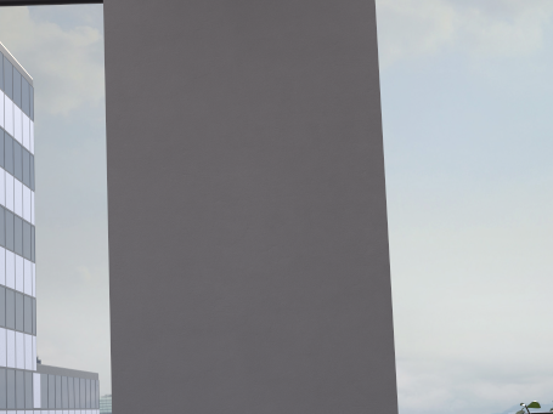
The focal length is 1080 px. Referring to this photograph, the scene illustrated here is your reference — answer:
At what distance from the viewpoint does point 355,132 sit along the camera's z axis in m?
3.95

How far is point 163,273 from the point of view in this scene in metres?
3.89

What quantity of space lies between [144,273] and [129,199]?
274 mm

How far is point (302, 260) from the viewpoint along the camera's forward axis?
12.7 ft

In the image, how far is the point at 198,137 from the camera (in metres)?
3.97

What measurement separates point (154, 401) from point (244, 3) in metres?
1.49

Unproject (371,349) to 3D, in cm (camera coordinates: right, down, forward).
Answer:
(34, 51, 381)

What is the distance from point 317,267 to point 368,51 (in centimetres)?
83

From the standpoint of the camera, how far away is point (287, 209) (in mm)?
3912

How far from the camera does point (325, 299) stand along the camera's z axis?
3845mm

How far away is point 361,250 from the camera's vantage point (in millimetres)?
3874

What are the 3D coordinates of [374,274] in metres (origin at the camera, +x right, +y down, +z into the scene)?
(0.35, 0.24, 3.86)

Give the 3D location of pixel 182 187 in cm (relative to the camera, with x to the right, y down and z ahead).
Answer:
(-33, -7, 394)

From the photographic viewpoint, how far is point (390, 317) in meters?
3.82

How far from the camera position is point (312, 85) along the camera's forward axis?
399cm

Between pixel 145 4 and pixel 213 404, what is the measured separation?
1489 mm

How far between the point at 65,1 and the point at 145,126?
0.93m
